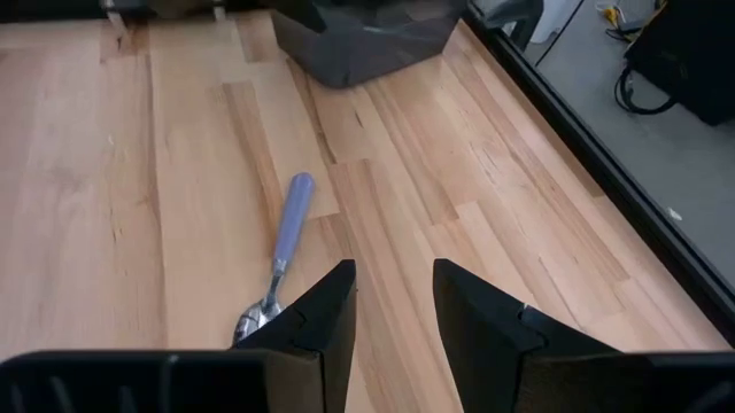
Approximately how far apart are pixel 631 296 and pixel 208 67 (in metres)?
0.44

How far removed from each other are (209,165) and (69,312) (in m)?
0.14

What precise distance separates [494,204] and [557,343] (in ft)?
0.93

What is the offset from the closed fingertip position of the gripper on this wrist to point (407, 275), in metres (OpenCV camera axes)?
(0.021, 0.032, 0.171)

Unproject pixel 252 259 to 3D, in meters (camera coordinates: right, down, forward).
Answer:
(-0.083, 0.037, 0.271)

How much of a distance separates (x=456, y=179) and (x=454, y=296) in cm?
26.4

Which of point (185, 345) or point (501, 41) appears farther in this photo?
point (501, 41)

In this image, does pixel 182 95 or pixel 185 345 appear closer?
pixel 185 345

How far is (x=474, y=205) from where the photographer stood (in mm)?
326

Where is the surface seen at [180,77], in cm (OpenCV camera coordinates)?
(-18.4, -13.2, 37.0)

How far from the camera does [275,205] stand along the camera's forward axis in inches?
11.80

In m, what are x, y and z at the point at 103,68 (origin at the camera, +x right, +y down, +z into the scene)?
(-0.257, -0.139, 0.363)

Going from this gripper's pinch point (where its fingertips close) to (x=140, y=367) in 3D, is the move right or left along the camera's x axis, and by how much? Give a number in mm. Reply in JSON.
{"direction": "left", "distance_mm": 31}

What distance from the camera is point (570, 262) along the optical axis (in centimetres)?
30.6

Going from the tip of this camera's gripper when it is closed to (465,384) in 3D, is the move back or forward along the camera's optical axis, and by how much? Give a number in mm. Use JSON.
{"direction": "back", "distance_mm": 25}

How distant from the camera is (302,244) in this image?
284 mm

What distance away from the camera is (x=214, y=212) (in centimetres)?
28.9

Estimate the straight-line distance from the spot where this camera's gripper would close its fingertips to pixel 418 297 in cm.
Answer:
17.1

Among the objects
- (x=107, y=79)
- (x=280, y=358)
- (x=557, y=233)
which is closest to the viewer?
(x=280, y=358)

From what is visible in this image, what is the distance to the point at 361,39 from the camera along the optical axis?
1.136 ft

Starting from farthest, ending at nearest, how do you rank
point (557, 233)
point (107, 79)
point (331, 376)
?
point (107, 79)
point (557, 233)
point (331, 376)

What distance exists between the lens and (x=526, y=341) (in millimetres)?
62

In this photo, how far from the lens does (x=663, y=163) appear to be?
1637 millimetres

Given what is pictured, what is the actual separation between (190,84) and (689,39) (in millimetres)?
2257

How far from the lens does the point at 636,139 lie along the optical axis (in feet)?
5.60

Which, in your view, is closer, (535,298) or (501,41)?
(535,298)

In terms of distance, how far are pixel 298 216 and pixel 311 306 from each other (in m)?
0.22
